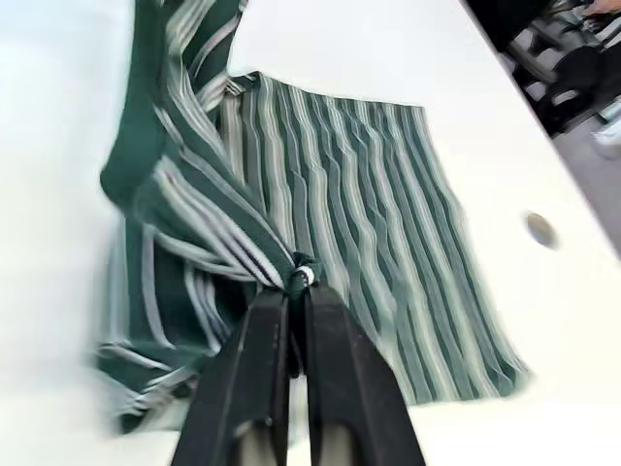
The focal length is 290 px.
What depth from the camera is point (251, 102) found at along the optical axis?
266 millimetres

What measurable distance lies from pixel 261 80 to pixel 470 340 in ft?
0.98

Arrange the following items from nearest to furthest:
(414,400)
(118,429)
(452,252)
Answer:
1. (118,429)
2. (414,400)
3. (452,252)

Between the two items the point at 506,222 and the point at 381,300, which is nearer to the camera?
the point at 381,300

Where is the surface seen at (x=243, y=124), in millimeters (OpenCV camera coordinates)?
(-55, -109, 250)

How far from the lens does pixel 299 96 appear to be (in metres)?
0.29

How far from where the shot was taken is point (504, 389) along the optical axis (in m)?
0.22

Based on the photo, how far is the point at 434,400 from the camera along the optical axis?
20.4 centimetres

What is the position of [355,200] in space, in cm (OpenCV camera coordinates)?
(4.1, -4.6, 25.6)

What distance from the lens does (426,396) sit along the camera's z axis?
20.3cm

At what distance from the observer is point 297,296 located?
8.3cm

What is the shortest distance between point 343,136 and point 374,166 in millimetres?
42

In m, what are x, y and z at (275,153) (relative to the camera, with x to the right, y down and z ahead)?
(-0.028, -0.083, 0.245)

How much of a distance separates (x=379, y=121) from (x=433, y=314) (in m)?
0.21

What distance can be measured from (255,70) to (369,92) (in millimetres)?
132

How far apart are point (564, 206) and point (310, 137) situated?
34.1 centimetres

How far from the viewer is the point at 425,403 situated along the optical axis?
201mm

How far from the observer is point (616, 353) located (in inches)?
11.29

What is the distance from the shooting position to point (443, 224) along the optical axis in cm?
28.3

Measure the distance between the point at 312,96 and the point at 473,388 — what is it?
0.29 m

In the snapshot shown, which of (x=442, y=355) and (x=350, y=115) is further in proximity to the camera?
(x=350, y=115)

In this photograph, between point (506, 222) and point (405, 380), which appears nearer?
point (405, 380)

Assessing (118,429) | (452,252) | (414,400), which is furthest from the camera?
(452,252)
